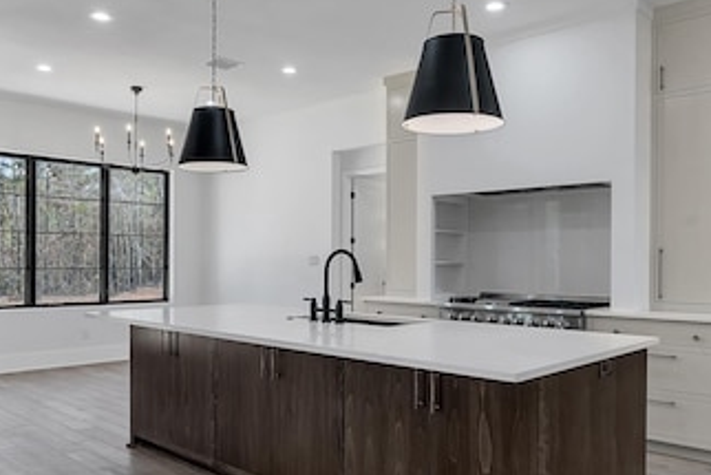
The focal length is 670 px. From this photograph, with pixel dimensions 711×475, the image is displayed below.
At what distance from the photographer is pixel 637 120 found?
444cm

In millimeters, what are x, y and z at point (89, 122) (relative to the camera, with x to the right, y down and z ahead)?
(-3063, -1310, 7645)

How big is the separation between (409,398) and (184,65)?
4.28 m

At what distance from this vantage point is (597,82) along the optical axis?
462cm

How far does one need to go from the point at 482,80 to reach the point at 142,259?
6.35 m

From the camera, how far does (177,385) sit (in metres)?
3.79

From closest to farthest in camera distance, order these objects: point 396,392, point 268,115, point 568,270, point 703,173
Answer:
point 396,392
point 703,173
point 568,270
point 268,115

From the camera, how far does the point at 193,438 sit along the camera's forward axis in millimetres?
3660

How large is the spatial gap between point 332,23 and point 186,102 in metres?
2.94

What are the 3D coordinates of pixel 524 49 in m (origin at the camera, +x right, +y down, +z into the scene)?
(1.23, -1.37, 5.03)

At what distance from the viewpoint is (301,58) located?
5.70 metres

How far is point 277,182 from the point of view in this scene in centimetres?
787

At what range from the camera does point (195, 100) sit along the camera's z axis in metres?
7.09

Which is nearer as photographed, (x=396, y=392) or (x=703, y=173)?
(x=396, y=392)

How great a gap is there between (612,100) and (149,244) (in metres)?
5.77

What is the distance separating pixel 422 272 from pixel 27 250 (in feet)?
14.5

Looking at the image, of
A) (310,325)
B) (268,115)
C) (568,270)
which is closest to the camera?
(310,325)

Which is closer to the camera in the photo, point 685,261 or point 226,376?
point 226,376

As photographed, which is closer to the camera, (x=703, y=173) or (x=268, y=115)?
(x=703, y=173)

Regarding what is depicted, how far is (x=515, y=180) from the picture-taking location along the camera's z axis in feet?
16.5

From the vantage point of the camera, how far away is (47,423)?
4.78 meters

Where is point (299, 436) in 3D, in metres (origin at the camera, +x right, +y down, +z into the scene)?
(-0.26, 0.91, 3.02)

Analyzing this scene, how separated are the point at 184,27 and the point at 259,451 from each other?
3177 mm
